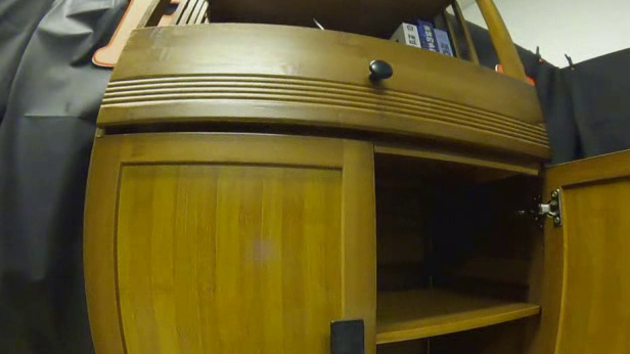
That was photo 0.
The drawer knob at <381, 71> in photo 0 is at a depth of 12 in.
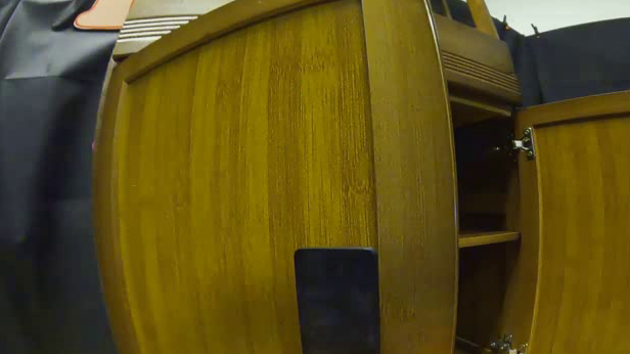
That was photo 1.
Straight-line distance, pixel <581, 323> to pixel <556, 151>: 11 in.
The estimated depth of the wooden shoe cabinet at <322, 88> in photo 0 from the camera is 12 in.
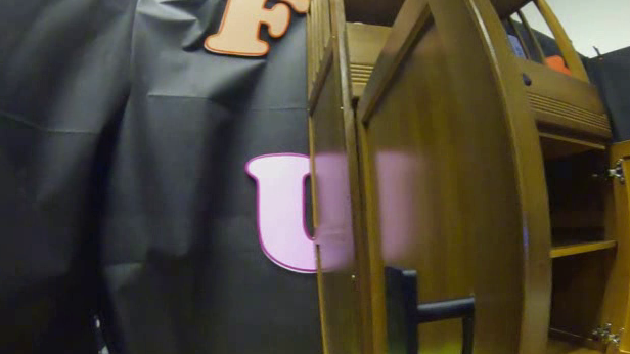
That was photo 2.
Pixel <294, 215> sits 27 in from the camera.
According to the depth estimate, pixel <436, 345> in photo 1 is 4 in from the camera.
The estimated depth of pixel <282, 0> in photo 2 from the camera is 32 in.
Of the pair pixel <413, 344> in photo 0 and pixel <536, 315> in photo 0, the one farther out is pixel <413, 344> in photo 0.
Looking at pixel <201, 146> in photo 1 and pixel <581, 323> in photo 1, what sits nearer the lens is pixel <201, 146> in photo 1.
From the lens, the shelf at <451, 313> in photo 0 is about 13 in away.
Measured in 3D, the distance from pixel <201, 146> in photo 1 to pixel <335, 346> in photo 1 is 6 in.
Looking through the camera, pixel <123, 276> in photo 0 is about 9 in away.
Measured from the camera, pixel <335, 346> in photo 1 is 4 in away.
